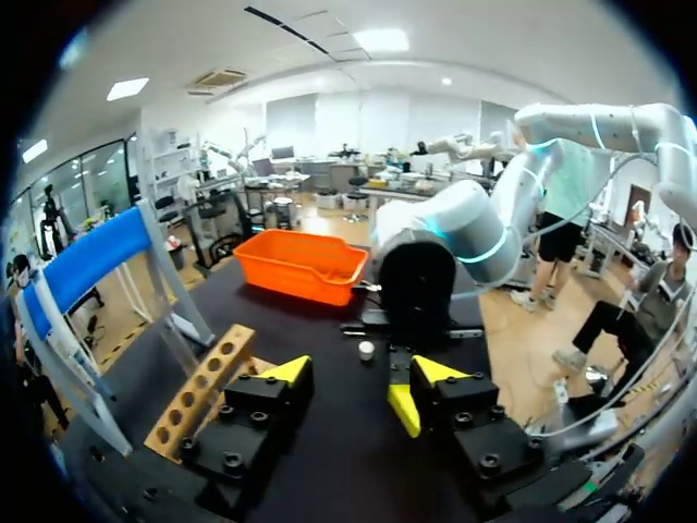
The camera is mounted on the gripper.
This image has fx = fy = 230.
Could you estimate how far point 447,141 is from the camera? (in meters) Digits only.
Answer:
1.348
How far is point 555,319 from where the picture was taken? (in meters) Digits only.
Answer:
1.460
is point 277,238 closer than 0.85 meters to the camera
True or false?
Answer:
True.
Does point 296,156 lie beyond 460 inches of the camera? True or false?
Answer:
False.
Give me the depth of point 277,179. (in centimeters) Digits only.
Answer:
187.0
